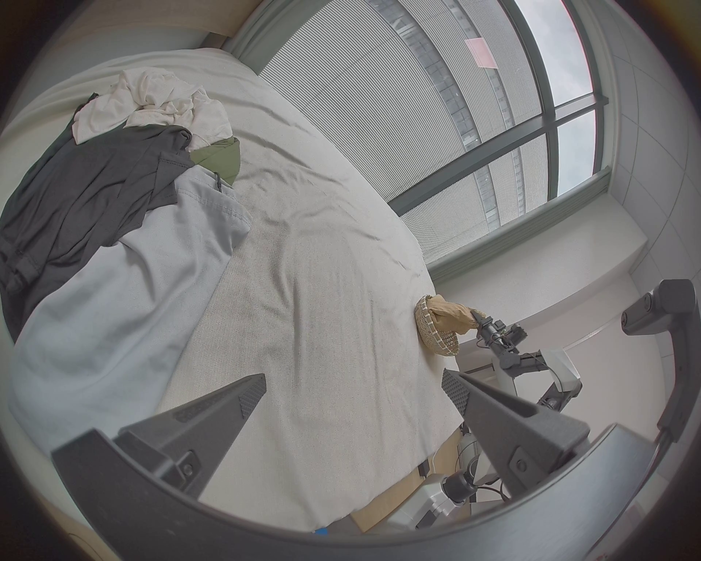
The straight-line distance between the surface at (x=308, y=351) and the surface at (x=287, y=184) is 383 mm.
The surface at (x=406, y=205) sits 1415 mm from the camera.
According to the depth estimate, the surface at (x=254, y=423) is 173 mm from the camera.
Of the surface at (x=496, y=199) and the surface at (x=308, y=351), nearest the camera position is the surface at (x=308, y=351).
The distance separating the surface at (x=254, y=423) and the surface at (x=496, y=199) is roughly 2051 mm.
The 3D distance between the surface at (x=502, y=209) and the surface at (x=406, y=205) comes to 1003 mm.
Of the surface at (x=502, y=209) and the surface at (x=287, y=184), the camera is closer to the surface at (x=287, y=184).
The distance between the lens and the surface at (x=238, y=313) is 222 mm.
